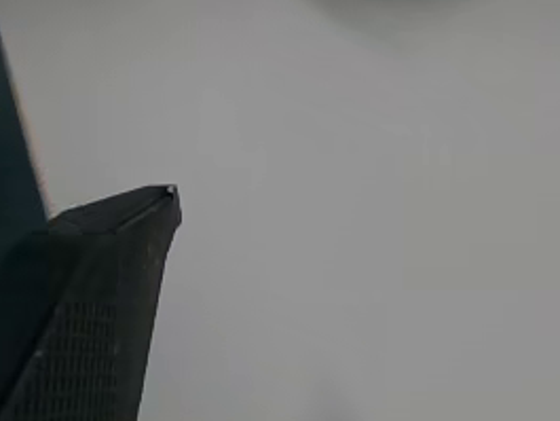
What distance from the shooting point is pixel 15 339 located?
0.07 metres

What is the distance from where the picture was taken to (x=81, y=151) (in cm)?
24.3

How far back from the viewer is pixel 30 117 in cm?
25.7

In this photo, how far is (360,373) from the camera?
0.597ft

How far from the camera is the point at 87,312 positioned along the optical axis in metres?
0.08

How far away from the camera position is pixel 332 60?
0.774 feet

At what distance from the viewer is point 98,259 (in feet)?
0.26

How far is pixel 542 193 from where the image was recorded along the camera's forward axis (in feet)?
0.63

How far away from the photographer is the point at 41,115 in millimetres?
257
